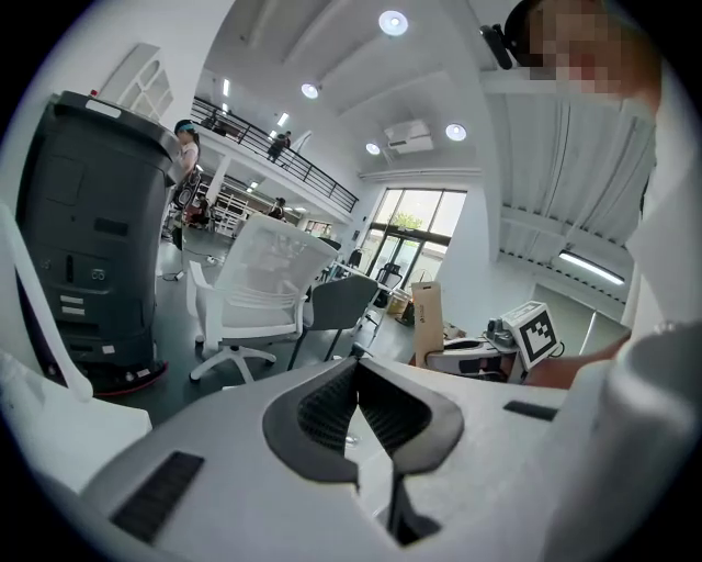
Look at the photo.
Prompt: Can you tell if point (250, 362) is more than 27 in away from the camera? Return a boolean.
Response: True

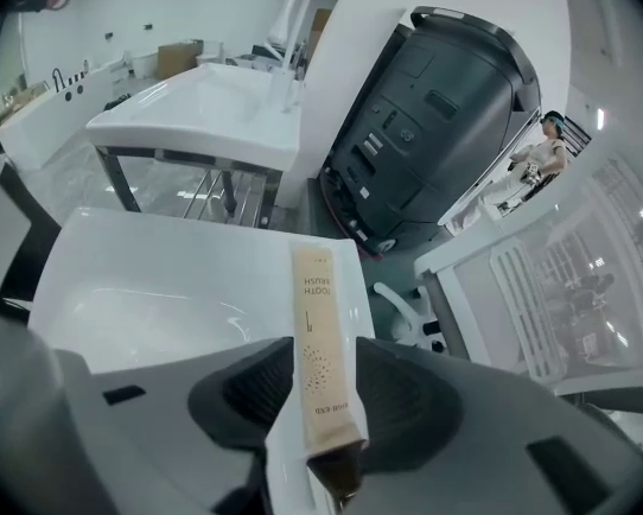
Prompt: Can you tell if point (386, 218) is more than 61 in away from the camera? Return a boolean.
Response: False

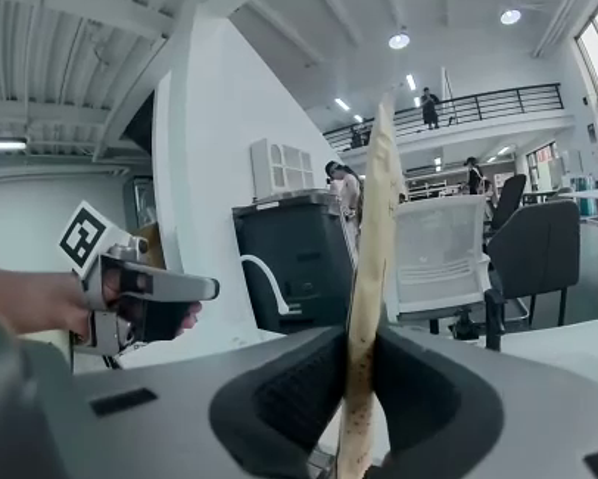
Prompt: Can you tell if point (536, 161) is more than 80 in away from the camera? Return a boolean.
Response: True

